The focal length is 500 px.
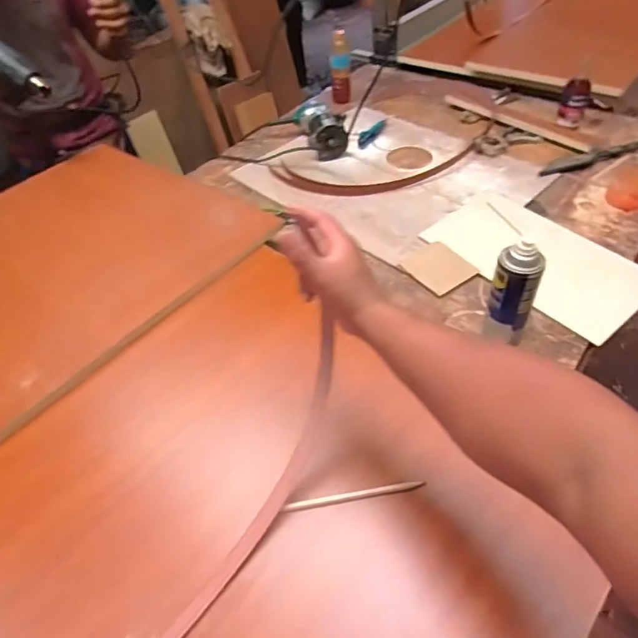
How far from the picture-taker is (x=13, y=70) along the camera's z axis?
104.9 centimetres

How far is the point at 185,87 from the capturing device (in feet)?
7.136

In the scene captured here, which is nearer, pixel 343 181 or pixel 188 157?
pixel 343 181

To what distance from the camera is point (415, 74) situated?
1561 millimetres

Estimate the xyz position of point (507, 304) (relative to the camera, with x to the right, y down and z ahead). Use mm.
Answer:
(277, -22, 729)

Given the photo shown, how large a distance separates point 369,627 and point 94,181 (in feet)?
3.308

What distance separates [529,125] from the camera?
4.007 feet

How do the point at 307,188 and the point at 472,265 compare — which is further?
the point at 307,188

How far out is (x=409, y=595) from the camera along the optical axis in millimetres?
533

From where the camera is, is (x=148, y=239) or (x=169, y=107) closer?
(x=148, y=239)

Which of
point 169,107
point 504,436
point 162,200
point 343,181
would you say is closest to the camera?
point 504,436

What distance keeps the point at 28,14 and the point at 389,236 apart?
3.475 ft

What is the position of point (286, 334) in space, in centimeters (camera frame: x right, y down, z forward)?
(-5.2, 2.4, 78.7)

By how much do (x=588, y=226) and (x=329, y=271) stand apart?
728 mm

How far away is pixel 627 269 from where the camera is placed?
88.1 cm

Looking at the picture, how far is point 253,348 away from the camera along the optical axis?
77.6 cm

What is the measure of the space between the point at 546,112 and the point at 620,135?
7.19 inches

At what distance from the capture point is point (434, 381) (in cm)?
40.9

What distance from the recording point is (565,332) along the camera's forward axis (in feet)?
2.598

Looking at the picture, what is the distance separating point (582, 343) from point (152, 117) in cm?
190.5

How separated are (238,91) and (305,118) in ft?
3.644

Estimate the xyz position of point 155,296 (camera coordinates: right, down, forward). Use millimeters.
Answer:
(-271, -38, 822)

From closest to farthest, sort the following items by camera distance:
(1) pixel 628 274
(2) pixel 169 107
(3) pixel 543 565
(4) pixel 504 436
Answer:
(4) pixel 504 436 < (3) pixel 543 565 < (1) pixel 628 274 < (2) pixel 169 107
